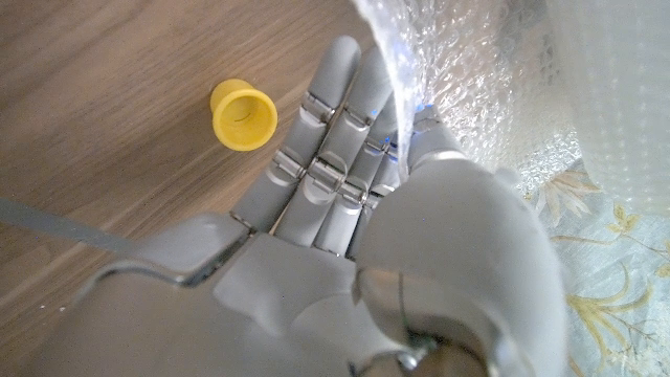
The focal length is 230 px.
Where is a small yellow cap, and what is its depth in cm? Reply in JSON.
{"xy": [243, 108], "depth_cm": 22.7}
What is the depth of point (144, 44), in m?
0.165
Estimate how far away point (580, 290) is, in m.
0.383
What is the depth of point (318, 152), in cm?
10.0
